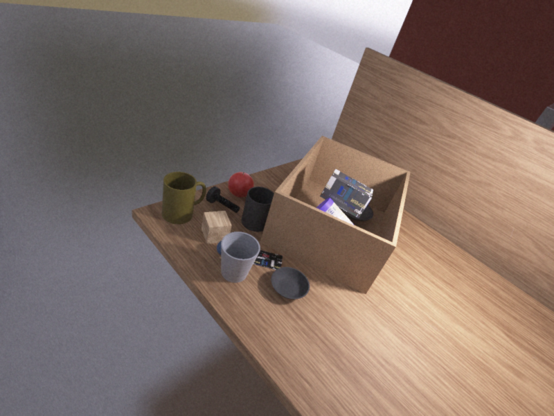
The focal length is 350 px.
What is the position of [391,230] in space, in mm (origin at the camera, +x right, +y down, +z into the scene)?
(285, 56, 858)

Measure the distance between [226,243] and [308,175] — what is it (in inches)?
18.75

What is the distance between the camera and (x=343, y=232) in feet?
2.619

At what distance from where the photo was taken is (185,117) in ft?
8.776

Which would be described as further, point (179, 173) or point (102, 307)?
point (102, 307)

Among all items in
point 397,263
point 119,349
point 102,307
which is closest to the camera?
point 397,263

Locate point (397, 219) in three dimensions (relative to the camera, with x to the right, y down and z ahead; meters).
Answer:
(0.296, 0.028, 0.852)

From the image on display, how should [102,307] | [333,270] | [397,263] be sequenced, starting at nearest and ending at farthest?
1. [333,270]
2. [397,263]
3. [102,307]

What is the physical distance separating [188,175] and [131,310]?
736 millimetres

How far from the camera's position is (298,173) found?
0.964 meters

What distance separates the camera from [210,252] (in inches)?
33.40

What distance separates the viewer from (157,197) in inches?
73.90

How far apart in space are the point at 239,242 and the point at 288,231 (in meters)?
0.129

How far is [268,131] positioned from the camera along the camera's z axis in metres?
2.836

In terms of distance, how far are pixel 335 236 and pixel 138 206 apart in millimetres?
1298

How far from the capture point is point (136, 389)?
1.129 meters

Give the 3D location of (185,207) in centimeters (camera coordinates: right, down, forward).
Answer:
(-23.1, -0.1, 87.1)

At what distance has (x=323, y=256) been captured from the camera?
858mm

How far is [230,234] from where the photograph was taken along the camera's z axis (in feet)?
2.578

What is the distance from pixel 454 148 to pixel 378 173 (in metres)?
0.253

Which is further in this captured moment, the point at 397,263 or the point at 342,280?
the point at 397,263

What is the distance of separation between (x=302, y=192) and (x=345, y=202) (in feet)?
0.866

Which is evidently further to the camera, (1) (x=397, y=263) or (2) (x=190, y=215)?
(1) (x=397, y=263)
